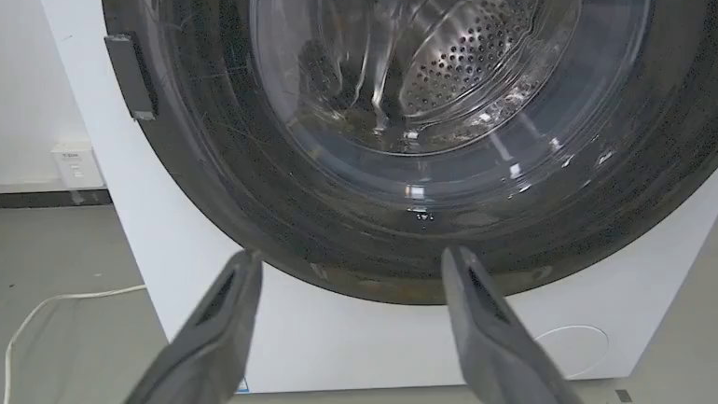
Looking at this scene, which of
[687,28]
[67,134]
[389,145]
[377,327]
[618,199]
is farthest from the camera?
[67,134]

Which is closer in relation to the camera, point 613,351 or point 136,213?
point 136,213

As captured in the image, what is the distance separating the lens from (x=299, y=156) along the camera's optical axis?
1.353 feet

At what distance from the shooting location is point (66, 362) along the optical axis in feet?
2.268

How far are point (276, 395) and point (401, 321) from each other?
233mm

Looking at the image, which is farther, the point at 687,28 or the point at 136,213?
the point at 136,213

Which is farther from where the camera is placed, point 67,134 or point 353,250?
point 67,134

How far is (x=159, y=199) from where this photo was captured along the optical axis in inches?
16.71

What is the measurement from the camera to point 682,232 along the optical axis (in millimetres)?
464

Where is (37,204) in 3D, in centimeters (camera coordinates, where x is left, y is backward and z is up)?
(77.1, -107.7, -0.8)

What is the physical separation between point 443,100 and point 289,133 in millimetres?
147

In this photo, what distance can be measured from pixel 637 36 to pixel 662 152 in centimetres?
9.4

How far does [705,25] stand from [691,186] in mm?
126

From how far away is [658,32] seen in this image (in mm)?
342

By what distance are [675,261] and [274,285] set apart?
43.7 cm

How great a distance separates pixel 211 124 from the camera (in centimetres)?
36.3

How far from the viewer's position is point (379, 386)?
0.591 m

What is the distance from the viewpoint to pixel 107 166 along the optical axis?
405mm

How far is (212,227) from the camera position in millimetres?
442

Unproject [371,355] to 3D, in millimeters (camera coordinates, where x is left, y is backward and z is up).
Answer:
(-13, -552, -191)

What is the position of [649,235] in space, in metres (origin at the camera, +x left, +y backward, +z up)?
(-0.300, -0.464, -0.035)

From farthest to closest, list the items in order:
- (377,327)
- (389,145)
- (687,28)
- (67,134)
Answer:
(67,134) > (377,327) > (389,145) > (687,28)

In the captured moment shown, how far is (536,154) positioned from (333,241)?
20.9cm
